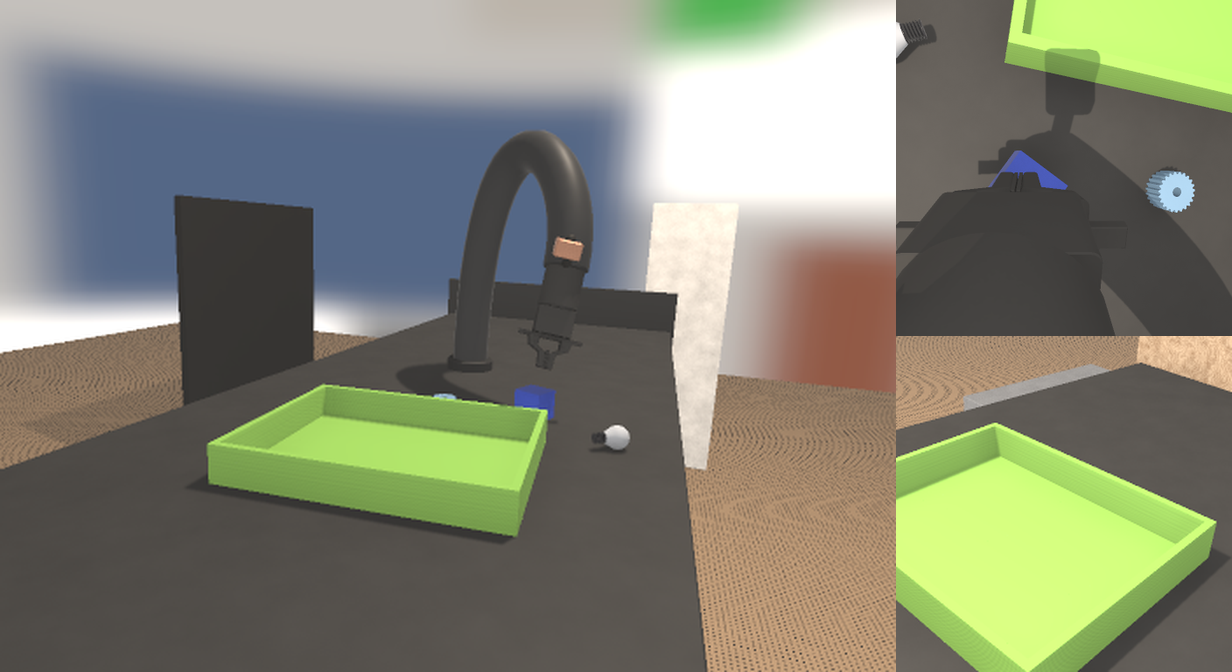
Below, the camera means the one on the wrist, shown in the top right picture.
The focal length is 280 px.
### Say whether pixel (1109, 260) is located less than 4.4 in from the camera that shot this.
no

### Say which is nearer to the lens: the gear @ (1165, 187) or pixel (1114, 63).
Pixel (1114, 63) is nearer the lens.

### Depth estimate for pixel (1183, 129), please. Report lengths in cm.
About 26.9 cm.

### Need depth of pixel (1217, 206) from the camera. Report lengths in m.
About 0.284 m.

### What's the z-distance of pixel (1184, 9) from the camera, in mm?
The depth is 260 mm.

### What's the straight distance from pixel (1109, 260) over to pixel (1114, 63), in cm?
Estimated: 16.7 cm.

